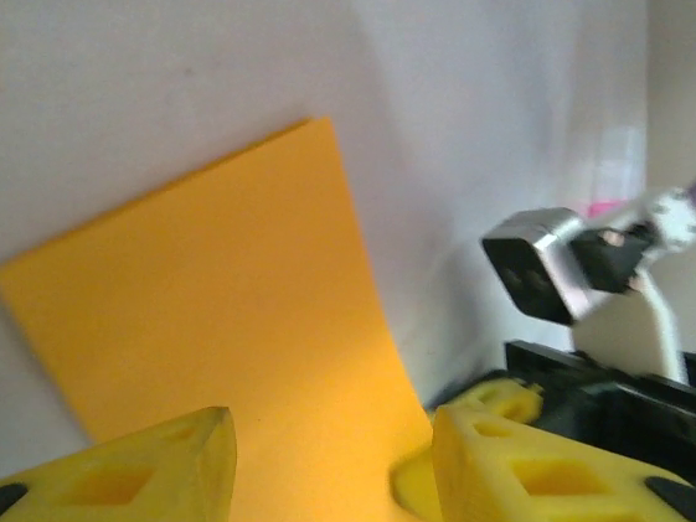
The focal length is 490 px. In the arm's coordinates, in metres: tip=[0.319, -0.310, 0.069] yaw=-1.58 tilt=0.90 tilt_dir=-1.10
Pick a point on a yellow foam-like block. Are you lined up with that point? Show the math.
Yellow foam-like block: at (221, 290)
Going straight down, the gripper lands at: (187, 373)
Gap right in the image ≈ 0.012 m
Gap up in the image ≈ 0.020 m
Image right, in the arm's axes = (cos(yaw), sin(yaw)) = (cos(-1.58), sin(-1.58)) = (-0.009, -1.000)
Image up, in the arm's axes = (-sin(yaw), cos(yaw)) = (1.000, -0.009)
Move = gap right × image right + gap up × image up = 0.012 × (-0.009, -1.000) + 0.020 × (1.000, -0.009) = (0.020, -0.012) m
Target = tip + move = (0.319, -0.310) + (0.020, -0.012) = (0.339, -0.322) m
Length of the move = √(0.020² + (-0.012)²) = 0.023 m
Lined up (within 0.02 m)? 0.023 ≥ 0.02, so no
